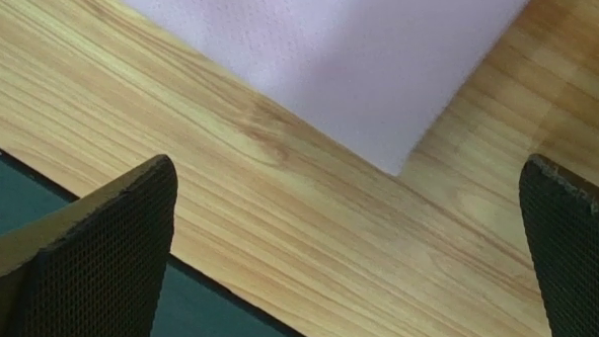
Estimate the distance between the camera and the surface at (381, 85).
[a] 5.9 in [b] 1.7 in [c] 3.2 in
[a]
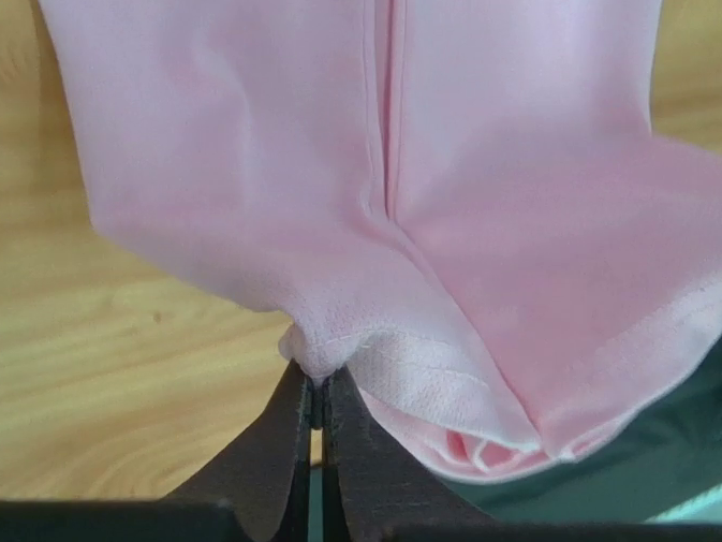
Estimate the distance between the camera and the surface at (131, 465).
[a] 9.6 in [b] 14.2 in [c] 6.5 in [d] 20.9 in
[a]
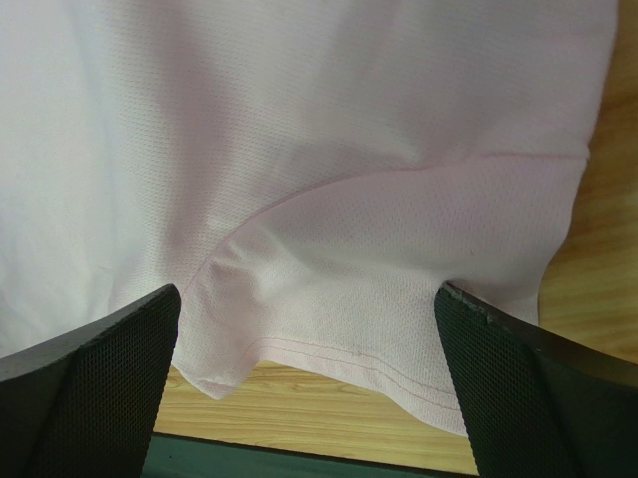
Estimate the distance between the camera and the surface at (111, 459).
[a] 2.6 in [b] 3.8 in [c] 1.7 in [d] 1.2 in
[b]
